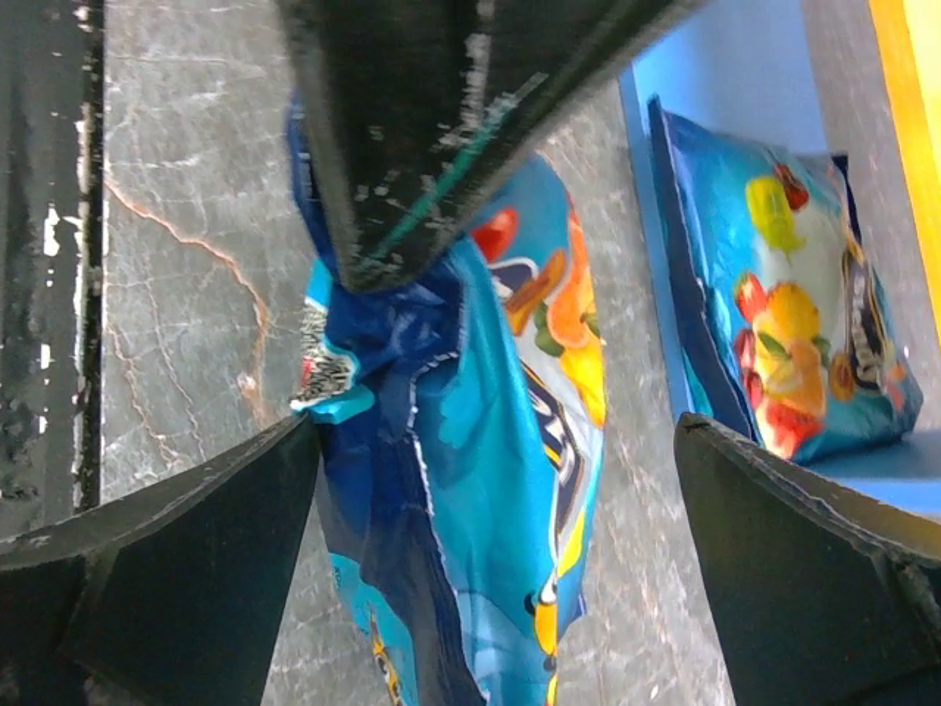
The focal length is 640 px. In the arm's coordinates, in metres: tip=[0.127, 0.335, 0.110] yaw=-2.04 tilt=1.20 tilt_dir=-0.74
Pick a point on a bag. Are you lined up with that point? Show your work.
Bag: pixel (800, 378)
Going straight down, the gripper lands at: (335, 452)
Error right in the picture ≈ 0.225 m
Error up in the picture ≈ 0.045 m
Picture right, in the arm's axes = (cos(yaw), sin(yaw)) = (cos(-2.04), sin(-2.04)) = (-0.452, -0.892)
Picture up, in the arm's axes = (-sin(yaw), cos(yaw)) = (0.892, -0.452)
Move = error right × picture right + error up × picture up = 0.225 × (-0.452, -0.892) + 0.045 × (0.892, -0.452) = (-0.062, -0.221) m
New position = tip + move = (0.127, 0.335) + (-0.062, -0.221) = (0.065, 0.114) m
Length of the move = √((-0.062)² + (-0.221)²) = 0.230 m
Lined up (within 0.02 m)? 0.230 ≥ 0.02, so no
